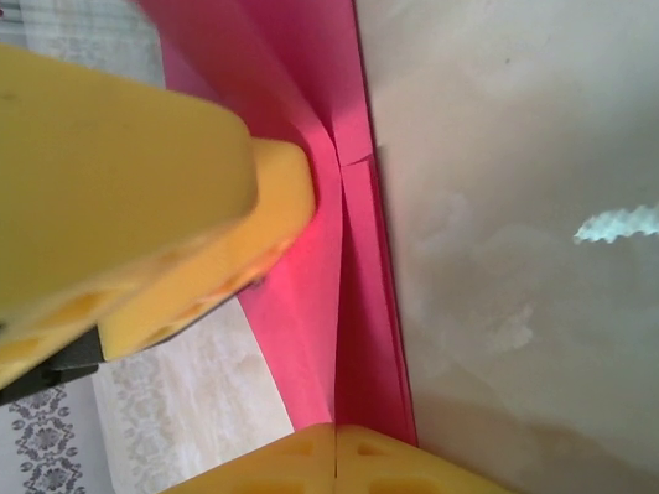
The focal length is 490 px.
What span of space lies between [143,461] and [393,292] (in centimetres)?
36.6

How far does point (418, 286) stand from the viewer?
0.08m

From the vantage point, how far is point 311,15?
83 millimetres

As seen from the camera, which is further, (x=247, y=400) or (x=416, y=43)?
(x=247, y=400)

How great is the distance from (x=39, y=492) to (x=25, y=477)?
2.8 cm

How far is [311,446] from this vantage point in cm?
7.9

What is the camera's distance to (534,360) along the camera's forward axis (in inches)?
2.39

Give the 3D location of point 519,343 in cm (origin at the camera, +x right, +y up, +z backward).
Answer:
(2.5, -1.3, -6.2)

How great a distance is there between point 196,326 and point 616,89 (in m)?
0.17

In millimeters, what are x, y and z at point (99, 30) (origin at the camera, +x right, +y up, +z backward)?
(-120, 113, -257)

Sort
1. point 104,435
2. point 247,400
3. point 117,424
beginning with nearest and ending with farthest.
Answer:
point 247,400, point 117,424, point 104,435

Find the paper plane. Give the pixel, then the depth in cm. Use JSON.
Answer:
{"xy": [342, 310], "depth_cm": 9.1}

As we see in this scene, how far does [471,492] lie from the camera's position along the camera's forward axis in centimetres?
6.4

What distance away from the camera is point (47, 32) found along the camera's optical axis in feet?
1.49

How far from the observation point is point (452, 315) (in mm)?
72

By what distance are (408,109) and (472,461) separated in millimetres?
54

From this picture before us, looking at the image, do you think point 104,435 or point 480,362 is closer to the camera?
point 480,362

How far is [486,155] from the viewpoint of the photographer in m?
0.06
